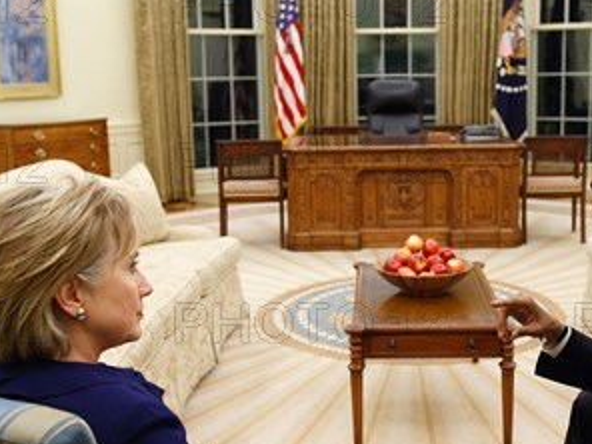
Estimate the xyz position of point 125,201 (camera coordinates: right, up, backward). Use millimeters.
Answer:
(-284, 35, -1420)

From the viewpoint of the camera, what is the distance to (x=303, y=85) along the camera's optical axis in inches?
321

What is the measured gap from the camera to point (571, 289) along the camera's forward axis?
5.45 meters

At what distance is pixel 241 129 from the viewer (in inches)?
376

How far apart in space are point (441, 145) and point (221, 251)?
2.81 meters

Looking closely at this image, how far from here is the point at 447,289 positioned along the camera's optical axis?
3687mm

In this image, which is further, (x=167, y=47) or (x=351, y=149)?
(x=167, y=47)

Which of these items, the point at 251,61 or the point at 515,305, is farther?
the point at 251,61

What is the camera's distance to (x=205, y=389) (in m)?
4.03

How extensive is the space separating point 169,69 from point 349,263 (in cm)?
359

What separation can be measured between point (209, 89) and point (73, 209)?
821 centimetres

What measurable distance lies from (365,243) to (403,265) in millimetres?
3121

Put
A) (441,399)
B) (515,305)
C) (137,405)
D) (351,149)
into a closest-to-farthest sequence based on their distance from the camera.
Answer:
(137,405)
(515,305)
(441,399)
(351,149)

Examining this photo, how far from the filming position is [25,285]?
130 centimetres

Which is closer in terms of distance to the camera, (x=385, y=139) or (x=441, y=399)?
(x=441, y=399)

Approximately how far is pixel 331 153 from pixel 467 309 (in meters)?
3.42

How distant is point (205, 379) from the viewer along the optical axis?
4149 mm

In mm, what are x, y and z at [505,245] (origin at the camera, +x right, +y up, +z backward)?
(1719, -190, -6692)

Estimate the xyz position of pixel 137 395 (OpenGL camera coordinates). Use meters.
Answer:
(-0.23, -0.26, -1.26)

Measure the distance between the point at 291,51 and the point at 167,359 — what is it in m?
5.10

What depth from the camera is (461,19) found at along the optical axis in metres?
8.80

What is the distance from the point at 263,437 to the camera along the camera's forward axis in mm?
3462

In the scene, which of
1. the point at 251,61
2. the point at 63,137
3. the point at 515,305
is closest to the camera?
the point at 515,305
